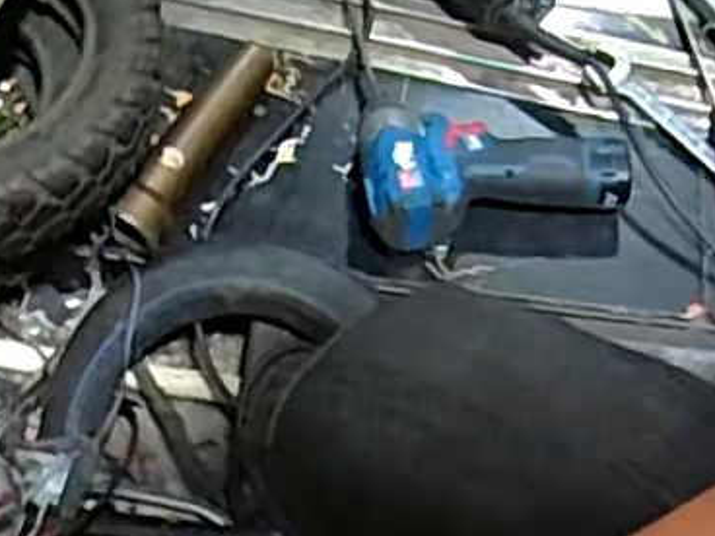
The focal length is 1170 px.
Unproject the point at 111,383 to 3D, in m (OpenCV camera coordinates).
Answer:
(-0.162, 0.075, 0.801)

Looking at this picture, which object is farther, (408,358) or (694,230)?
(694,230)

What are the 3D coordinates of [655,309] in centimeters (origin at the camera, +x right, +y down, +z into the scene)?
(20.8, 2.9, 81.5)

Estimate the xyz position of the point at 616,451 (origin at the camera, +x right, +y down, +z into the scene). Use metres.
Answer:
(0.093, 0.065, 0.423)

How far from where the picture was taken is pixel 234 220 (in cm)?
82.1

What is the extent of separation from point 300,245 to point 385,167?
7.8 centimetres

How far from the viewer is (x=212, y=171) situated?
0.839 meters

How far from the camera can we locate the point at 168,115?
2.901 feet

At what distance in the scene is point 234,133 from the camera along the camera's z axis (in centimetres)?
86.0

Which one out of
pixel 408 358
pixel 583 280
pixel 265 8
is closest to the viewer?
pixel 408 358

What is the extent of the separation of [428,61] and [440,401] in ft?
1.685

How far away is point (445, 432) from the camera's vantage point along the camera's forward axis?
419 mm

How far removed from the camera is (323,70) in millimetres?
895

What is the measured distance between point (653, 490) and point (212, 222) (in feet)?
1.527

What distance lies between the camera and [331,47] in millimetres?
898

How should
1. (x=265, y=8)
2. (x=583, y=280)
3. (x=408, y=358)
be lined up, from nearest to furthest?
(x=408, y=358) → (x=583, y=280) → (x=265, y=8)

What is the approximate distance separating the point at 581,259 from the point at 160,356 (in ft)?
1.019

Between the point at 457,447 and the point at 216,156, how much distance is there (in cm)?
47.1

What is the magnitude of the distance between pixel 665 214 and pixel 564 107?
114mm

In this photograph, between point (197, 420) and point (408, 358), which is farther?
point (197, 420)

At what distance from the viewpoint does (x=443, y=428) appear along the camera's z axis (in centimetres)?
42.0

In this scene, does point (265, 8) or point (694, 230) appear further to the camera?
point (265, 8)

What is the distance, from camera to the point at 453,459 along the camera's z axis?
41.7 centimetres
